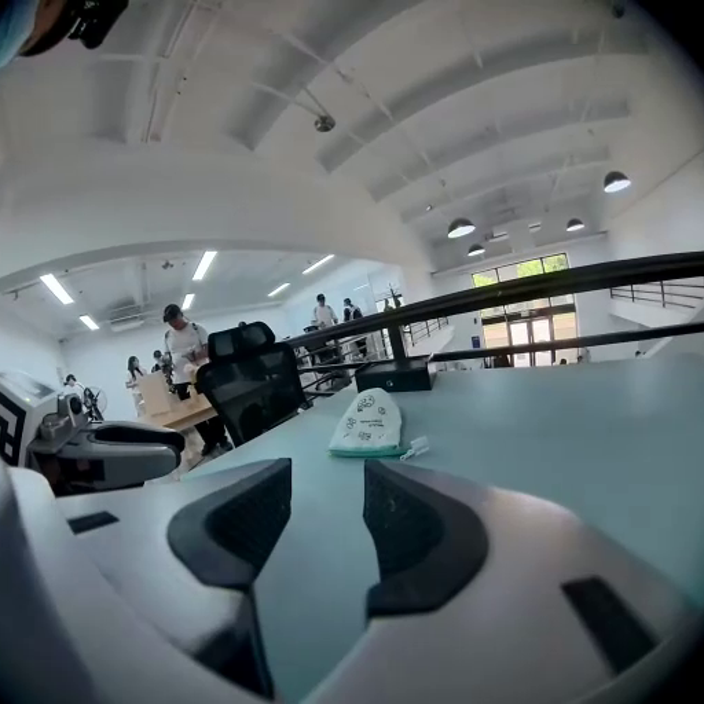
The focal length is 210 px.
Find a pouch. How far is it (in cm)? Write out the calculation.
Position in the image: (367, 421)
Edges: (337, 425), (401, 421)
Apparent size = sqrt((401 - 337)**2 + (425 - 421)**2) = 64 px
True size ~ 14.1 cm
Distance = focal length * true size / apparent size = 210 * 14.1 / 64 = 46.3 cm
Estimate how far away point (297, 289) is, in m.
5.69
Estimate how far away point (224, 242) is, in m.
1.91
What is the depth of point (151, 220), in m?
1.38
